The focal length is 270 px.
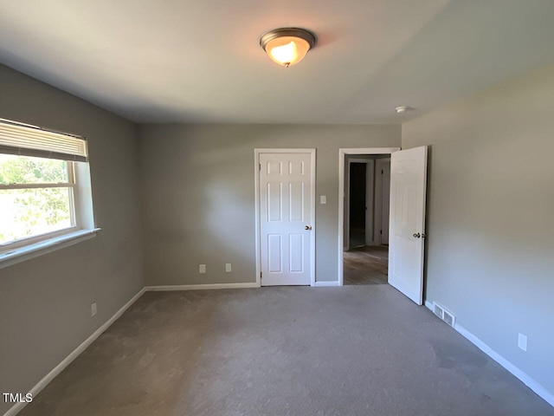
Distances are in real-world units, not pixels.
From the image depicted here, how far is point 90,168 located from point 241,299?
7.65ft

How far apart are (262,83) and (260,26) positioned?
865 millimetres

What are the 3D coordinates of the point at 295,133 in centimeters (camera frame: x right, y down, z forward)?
(27, -107, 390)

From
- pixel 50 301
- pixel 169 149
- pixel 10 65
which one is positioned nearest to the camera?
pixel 10 65

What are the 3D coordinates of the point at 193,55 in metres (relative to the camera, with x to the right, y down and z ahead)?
(-0.54, -0.99, 1.76)

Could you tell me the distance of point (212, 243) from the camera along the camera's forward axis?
3.95m

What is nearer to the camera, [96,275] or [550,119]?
[550,119]

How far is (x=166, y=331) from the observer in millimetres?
2871

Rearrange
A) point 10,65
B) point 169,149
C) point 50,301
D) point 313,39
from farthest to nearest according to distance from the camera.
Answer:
point 169,149 > point 50,301 > point 10,65 > point 313,39

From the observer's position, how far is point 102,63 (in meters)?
1.86

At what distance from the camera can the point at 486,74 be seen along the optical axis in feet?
6.87

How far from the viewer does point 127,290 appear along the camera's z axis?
344 centimetres

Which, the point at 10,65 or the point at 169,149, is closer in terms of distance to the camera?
the point at 10,65

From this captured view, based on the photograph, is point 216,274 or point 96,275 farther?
point 216,274

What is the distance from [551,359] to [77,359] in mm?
3761

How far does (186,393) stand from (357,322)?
73.3 inches

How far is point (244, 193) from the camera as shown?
155 inches

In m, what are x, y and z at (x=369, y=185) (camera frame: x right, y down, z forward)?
(2.31, -0.55, 6.80)

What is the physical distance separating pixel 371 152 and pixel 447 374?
279 cm

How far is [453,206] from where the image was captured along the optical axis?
288 centimetres

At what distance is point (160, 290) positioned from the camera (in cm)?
394

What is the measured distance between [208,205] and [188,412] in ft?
8.30

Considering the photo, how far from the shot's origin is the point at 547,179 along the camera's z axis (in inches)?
76.4
